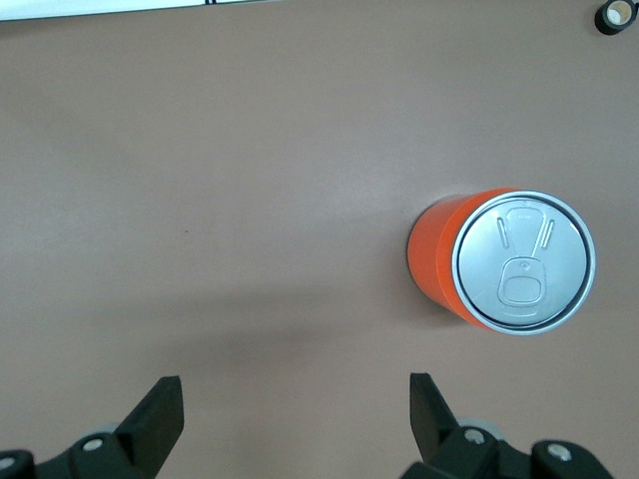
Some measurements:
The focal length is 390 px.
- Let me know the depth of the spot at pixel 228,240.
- 64.7 cm.
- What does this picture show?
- An orange can with a silver top stands on a plain greyish-beige surface, with two black gripper fingers at the bottom edge and a small dark cylindrical object in the top right corner.
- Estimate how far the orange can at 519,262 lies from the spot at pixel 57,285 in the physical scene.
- 71.4 cm.
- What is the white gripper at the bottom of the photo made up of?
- It's black, with two fingers.
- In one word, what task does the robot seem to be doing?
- Grasping
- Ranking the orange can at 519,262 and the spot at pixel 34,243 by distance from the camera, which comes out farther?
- The spot at pixel 34,243.
